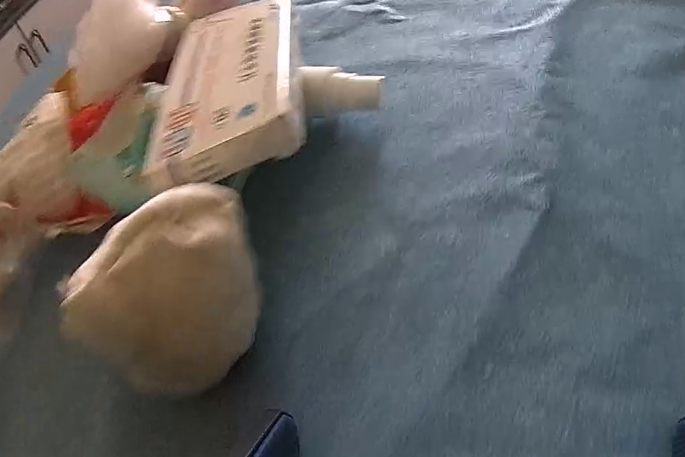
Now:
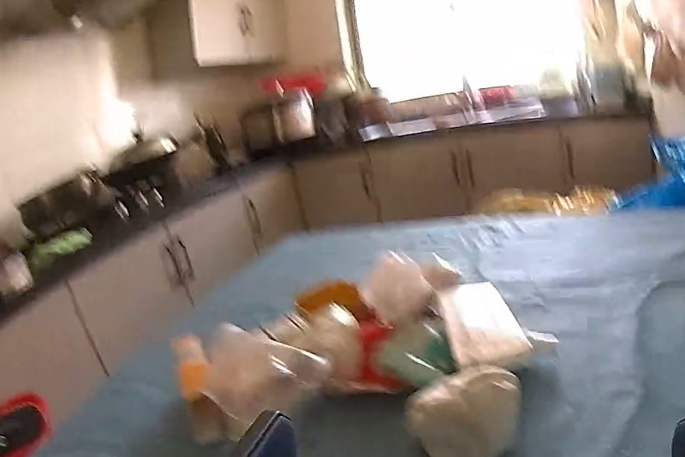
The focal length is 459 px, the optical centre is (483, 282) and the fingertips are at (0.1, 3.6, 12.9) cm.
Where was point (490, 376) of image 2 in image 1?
[158, 219]
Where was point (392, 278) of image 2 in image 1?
[91, 30]
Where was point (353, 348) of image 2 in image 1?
[52, 164]
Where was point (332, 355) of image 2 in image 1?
[21, 188]
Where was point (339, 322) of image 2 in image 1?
[41, 123]
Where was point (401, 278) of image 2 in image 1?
[101, 25]
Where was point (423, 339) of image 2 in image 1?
[141, 125]
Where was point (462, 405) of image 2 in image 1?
[109, 296]
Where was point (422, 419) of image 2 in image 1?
[70, 321]
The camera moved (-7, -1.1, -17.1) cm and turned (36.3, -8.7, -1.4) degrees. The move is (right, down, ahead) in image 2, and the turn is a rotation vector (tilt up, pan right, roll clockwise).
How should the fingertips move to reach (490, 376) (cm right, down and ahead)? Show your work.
Same point in image 1: (158, 219)
Lens distortion: too large to triangulate
Estimated depth ≈ 26.7 cm
Right of the camera = (x - centre x) * depth / focal length = (490 - 483) * 26.7 / 459 = 0.4 cm
Down from the camera = (y - centre y) * depth / focal length = (376 - 282) * 26.7 / 459 = 5.5 cm
From the fingertips = (right, down, depth) - fingertips = (0.4, 5.5, 26.7) - (0.1, 3.6, 12.9) = (0.3, 1.9, 13.8) cm
Between the fingers? no
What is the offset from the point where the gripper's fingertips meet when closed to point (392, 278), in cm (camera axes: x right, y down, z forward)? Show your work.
Same point in image 1: (91, 30)
Lens distortion: too large to triangulate
Estimated depth ≈ 35.4 cm
Right of the camera = (x - centre x) * depth / focal length = (392 - 483) * 35.4 / 459 = -7.0 cm
Down from the camera = (y - centre y) * depth / focal length = (278 - 282) * 35.4 / 459 = -0.3 cm
From the fingertips = (right, down, depth) - fingertips = (-7.0, -0.3, 35.4) - (0.1, 3.6, 12.9) = (-7.1, -3.9, 22.5) cm
Between the fingers? no
